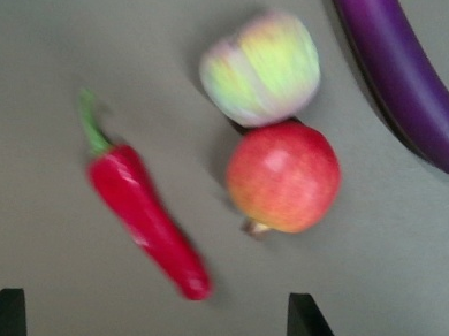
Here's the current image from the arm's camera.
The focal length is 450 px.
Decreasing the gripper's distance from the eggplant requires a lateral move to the right.
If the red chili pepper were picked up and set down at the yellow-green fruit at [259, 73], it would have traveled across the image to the right.
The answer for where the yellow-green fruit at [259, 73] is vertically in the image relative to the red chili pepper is up.
